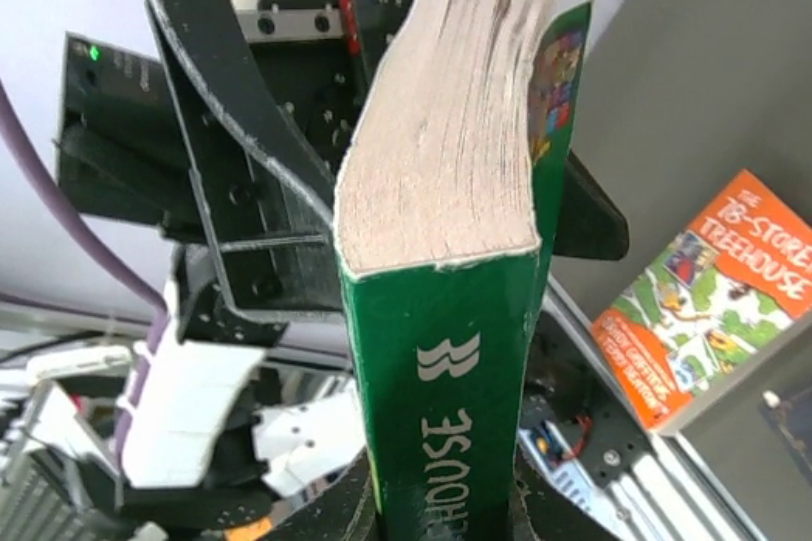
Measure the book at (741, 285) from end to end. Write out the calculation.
Real span ≈ 19.8 cm
Opposite edges: (630, 398), (805, 222)
Span in pixels = √((805 − 630)² + (398 − 222)²) = 248 px
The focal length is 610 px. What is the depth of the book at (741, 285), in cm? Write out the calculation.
Depth = focal length × real span ÷ span in pixels = 610 × 19.8 ÷ 248 = 48.7 cm
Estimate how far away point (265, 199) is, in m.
0.192
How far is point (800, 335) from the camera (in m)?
0.471
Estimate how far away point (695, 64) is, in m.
0.576
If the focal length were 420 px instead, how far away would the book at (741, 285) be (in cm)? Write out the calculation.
Depth = focal length × real span ÷ span in pixels = 420 × 19.8 ÷ 248 = 33.5 cm
